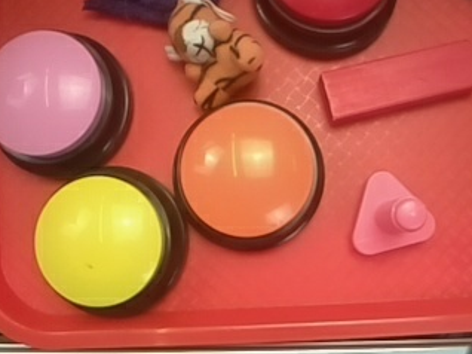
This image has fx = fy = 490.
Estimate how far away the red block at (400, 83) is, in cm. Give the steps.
Actual size ≈ 3.0 cm
Edge pixels: (394, 56), (406, 107)
Size in the image = √((406 − 394)² + (107 − 56)²) = 52 px
Depth = focal length × actual size ÷ size in the image = 490 × 3.0 ÷ 52 = 28.3 cm
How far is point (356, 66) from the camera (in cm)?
28.2
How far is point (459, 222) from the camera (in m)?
0.296
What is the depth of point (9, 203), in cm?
29.3
